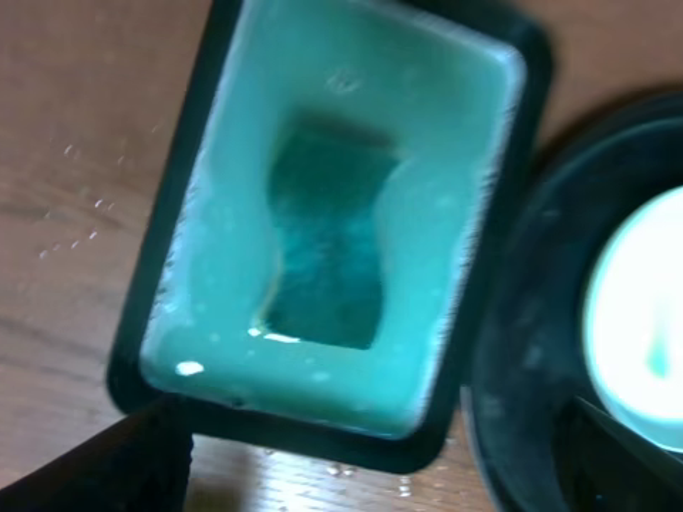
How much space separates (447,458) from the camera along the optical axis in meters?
0.301

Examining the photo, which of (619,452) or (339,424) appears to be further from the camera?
(339,424)

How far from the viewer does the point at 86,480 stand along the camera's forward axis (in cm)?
6.4

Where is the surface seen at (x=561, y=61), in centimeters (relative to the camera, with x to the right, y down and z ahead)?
(14.3, -12.6, 29.1)

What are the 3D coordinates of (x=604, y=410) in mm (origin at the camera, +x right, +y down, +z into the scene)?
(183, 108, 310)

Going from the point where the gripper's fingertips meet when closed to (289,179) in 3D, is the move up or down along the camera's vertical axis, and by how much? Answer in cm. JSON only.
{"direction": "up", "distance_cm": 7.7}

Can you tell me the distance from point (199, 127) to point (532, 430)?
284mm

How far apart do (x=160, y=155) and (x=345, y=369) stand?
16.5 centimetres

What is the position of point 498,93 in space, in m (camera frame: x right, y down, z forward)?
(0.098, -0.102, 0.282)

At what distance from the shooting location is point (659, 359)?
12.25 inches

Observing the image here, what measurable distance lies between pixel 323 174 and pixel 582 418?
209 millimetres

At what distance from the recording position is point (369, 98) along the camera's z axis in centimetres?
27.4

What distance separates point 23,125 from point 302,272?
170mm

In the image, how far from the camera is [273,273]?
0.898 feet

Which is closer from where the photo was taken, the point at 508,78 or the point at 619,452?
the point at 619,452

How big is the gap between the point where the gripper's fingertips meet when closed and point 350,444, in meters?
0.209

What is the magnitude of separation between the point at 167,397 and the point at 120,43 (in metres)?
0.202

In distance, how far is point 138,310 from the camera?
26.7 cm

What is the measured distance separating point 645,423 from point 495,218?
0.616ft

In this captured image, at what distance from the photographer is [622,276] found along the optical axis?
30.3 centimetres

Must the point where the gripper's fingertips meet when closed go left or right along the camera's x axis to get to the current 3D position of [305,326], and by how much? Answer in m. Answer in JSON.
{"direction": "left", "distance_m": 0.026}

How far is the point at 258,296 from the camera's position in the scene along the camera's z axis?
0.275 metres

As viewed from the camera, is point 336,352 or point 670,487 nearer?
point 670,487

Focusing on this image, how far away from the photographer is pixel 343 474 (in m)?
0.294

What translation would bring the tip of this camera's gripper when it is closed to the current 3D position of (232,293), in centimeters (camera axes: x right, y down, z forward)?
(-6.8, -1.2, 17.9)
